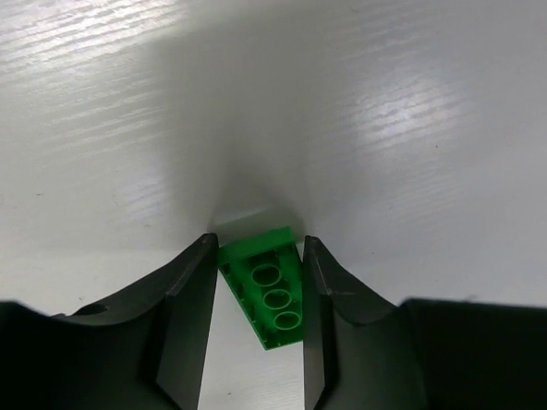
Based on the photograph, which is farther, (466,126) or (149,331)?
(466,126)

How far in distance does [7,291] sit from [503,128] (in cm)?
21.2

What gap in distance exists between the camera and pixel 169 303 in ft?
0.27

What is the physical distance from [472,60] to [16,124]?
15.0 cm

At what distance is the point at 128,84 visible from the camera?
4.38 inches

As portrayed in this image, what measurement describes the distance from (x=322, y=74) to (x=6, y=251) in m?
0.14

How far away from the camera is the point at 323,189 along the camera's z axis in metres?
0.14

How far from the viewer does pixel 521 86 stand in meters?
0.13

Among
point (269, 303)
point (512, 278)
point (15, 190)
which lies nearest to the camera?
point (15, 190)

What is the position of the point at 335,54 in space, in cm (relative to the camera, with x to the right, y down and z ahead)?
(2.0, -4.7, 11.3)

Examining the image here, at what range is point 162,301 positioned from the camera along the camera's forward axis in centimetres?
8.0

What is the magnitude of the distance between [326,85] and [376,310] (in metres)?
0.08

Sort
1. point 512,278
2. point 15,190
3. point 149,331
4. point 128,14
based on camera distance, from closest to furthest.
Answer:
point 149,331 → point 128,14 → point 15,190 → point 512,278

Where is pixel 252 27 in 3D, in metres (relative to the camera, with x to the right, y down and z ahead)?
(-0.006, -0.053, 0.106)

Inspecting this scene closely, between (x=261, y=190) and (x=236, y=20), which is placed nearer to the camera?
(x=236, y=20)

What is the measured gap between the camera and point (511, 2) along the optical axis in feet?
0.36

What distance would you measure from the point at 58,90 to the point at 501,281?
21.4cm

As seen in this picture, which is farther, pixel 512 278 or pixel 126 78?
pixel 512 278

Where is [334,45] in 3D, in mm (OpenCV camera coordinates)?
(19, -49, 112)

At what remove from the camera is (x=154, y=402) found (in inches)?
3.01

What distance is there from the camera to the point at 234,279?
5.93 inches

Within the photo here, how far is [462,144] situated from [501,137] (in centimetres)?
1.5

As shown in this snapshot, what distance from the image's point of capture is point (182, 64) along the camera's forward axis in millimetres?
110
